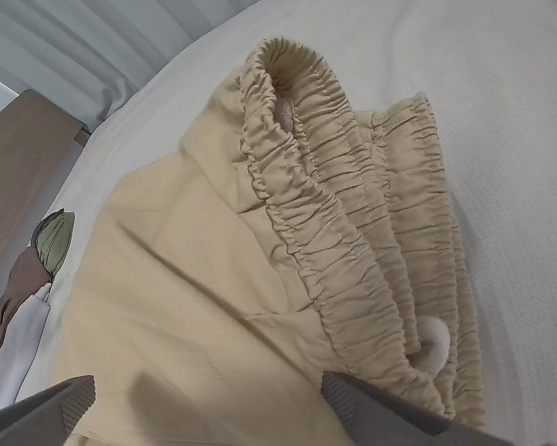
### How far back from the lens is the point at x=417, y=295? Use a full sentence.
The distance from the camera to the point at x=417, y=295 is 9.5 cm.

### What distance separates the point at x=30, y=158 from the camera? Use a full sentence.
The image puts the point at x=30, y=158 at a depth of 74.2 cm.

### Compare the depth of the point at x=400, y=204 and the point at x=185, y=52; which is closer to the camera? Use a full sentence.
The nearer to the camera, of the point at x=400, y=204 and the point at x=185, y=52, is the point at x=400, y=204.

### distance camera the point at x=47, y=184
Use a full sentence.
From the lens, the point at x=47, y=184 is about 80.3 cm away.

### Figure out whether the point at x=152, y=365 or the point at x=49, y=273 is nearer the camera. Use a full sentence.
Looking at the point at x=49, y=273 and the point at x=152, y=365, what sits nearer the lens is the point at x=152, y=365.

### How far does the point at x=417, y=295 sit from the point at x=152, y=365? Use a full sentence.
The segment joining the point at x=152, y=365 and the point at x=417, y=295 has a length of 12.1 cm.

